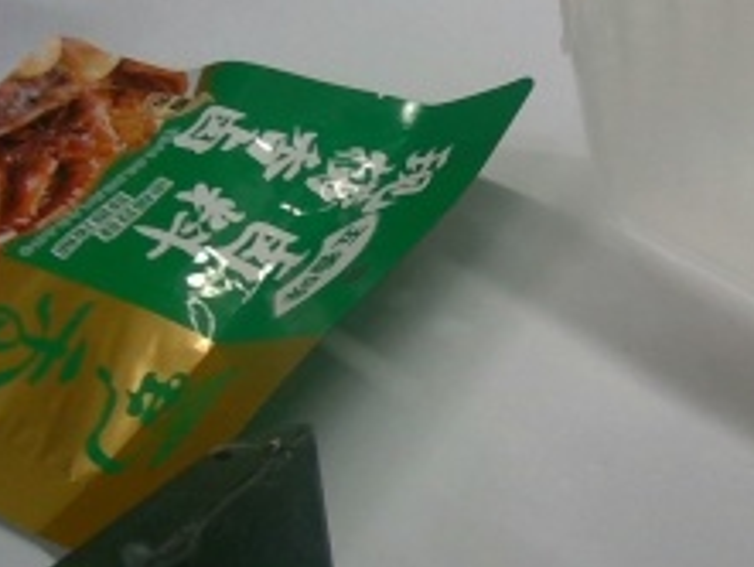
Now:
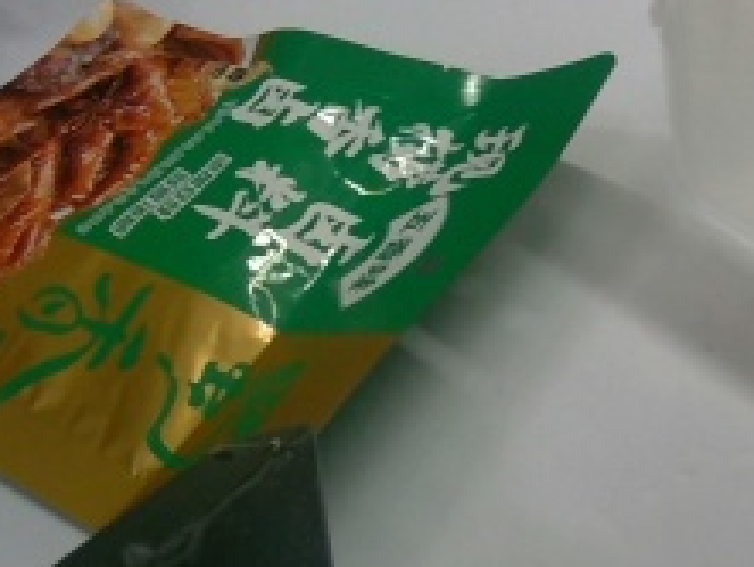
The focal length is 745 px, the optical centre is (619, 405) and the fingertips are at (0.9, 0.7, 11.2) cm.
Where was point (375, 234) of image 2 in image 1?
[309, 250]
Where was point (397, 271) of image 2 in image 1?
[327, 282]
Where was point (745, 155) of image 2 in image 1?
[650, 169]
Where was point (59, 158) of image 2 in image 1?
[4, 185]
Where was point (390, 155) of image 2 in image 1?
[327, 178]
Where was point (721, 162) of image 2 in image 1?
[630, 177]
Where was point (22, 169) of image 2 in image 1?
out of view
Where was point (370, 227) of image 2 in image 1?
[305, 244]
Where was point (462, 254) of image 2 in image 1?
[386, 263]
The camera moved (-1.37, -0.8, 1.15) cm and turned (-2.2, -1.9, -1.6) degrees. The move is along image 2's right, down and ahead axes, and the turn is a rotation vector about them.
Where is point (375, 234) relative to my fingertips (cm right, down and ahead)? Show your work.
Same point in image 1: (309, 250)
Lens distortion: small
Without the rotation = (309, 250) rotated by (2.2, 1.9, 1.6) degrees = (340, 214)
Parallax in x = 340 - 375 = -35 px
Pixels from centre = 340 - 619 = -279 px
Depth = (focal length · move right - pixels from centre · move ahead) / parallax = (745 · (-1.37) - (-279) · 1.15) / (-35) = (-1020.65 - (-320.85)) / (-35) = -699.8 / (-35) = 20.0 cm
Right of the camera = (x - centre x) · depth / focal length = (375 - 619) · 20.0 / 745 = -6.6 cm
Down from the camera = (y - centre y) · depth / focal length = (234 - 405) · 20.0 / 745 = -4.6 cm
Offset = (right, down, depth) - fingertips = (-6.6, -4.6, 20.0) - (0.9, 0.7, 11.2) = (-7.5, -5.3, 8.8) cm
Would the fingertips close on that exact spot? no
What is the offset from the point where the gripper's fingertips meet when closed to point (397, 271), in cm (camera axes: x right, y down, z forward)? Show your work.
Same point in image 1: (327, 282)
Lens distortion: small
Without the rotation = (327, 282) rotated by (2.2, 1.9, 1.6) degrees = (357, 246)
Parallax in x = 357 - 397 = -40 px
Pixels from centre = 357 - 619 = -262 px
Depth = (focal length · move right - pixels from centre · move ahead) / parallax = (745 · (-1.37) - (-262) · 1.15) / (-40) = (-1020.65 - (-301.3)) / (-40) = -719.35 / (-40) = 18.0 cm
Right of the camera = (x - centre x) · depth / focal length = (397 - 619) · 18.0 / 745 = -5.4 cm
Down from the camera = (y - centre y) · depth / focal length = (271 - 405) · 18.0 / 745 = -3.2 cm
Offset = (right, down, depth) - fingertips = (-5.4, -3.2, 18.0) - (0.9, 0.7, 11.2) = (-6.3, -3.9, 6.8) cm
Would the fingertips close on that exact spot? no
